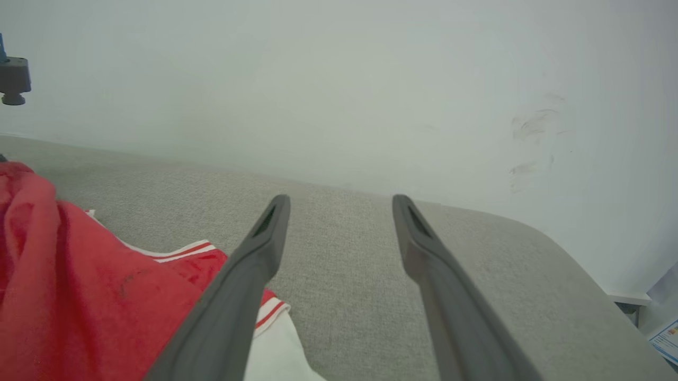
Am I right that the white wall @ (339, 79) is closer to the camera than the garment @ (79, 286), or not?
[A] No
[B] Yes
A
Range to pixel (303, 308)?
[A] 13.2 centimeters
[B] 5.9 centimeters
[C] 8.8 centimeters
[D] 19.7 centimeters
D
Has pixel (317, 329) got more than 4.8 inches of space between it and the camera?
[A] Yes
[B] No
A
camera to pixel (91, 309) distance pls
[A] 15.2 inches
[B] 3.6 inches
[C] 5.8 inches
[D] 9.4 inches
C
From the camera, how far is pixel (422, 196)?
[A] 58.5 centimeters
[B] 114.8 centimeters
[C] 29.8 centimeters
A
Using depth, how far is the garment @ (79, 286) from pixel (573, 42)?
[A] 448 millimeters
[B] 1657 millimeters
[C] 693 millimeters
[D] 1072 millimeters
C
